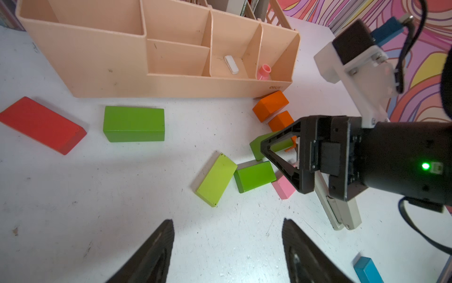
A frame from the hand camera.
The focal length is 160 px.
How wide is the lone green block at (133, 124), for grasping purposes, in millimetres?
38 millimeters
What is the depth value of the red block at (41, 125), in millimetres?
156 millimeters
Check which of the tan box at (98, 61) and the pink block at (284, 188) is farther from the camera.
the pink block
